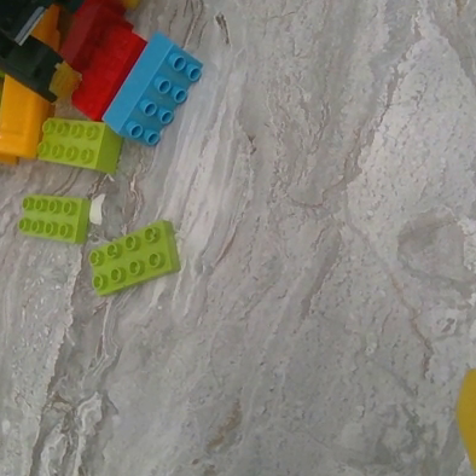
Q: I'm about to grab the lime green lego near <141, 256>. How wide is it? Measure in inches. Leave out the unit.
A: 1.2
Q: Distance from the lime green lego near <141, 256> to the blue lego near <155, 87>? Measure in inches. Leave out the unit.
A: 4.0
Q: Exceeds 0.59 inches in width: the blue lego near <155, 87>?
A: Yes
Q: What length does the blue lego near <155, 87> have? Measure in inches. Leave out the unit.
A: 2.4
